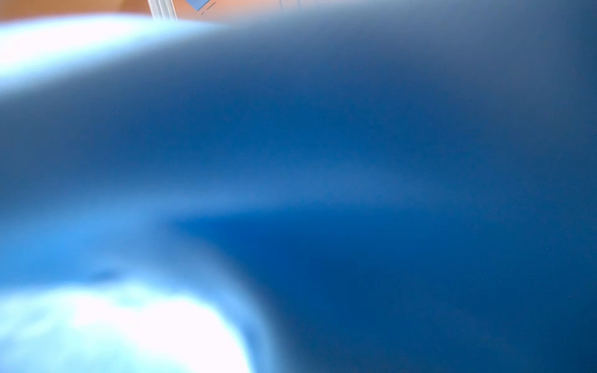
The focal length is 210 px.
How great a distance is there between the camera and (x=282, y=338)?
6.6 cm

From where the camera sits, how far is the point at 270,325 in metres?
0.075

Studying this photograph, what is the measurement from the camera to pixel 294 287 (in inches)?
3.21
